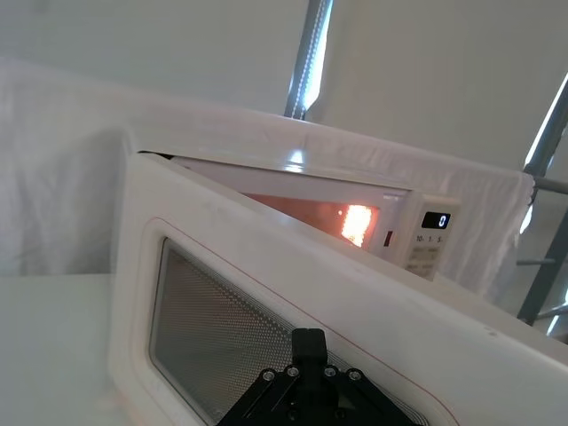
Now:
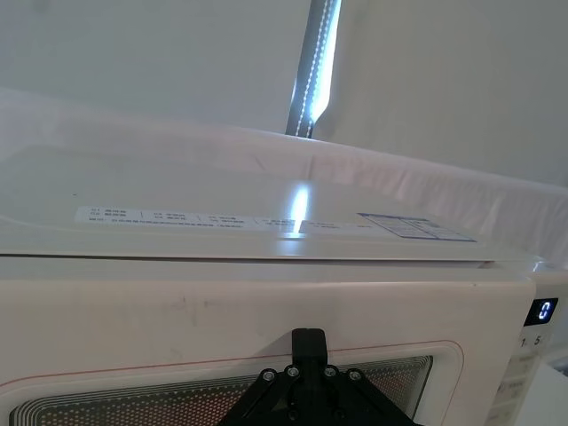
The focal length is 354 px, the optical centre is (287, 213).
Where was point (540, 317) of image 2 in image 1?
[440, 224]
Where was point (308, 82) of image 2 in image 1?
[302, 76]
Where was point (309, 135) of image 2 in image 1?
[302, 118]
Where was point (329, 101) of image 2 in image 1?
[319, 93]
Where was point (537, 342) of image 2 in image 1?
[439, 240]
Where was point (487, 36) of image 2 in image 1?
[447, 43]
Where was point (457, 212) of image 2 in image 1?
[416, 183]
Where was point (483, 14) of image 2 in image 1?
[444, 25]
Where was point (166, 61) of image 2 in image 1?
[194, 57]
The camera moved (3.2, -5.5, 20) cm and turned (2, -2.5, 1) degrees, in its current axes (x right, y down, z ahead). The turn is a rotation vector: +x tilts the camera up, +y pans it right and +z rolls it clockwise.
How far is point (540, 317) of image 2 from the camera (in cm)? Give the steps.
Match in image 1: (440, 224)
Lens distortion: small
With the camera's turn undone = (440, 224) rotated by (-2, 2.5, -1) degrees = (459, 234)
Shift in y = 234 - 317 = -83 px
Pixels from centre = 234 - 213 = 21 px
Depth = (focal length × move down - pixels from centre × move ahead) / shift = (354 × (-5.5) - 21 × 20) / (-83) = (-1947 - 420) / (-83) = -2367 / (-83) = 28.5 cm
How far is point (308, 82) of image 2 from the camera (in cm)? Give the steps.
Match in image 1: (302, 76)
Lens distortion: small
With the camera's turn undone = (302, 76) rotated by (-2, 2.5, -1) degrees = (315, 89)
Shift in x = 315 - 308 = 7 px, too small to triangulate
Estimated depth ≈ 75.1 cm
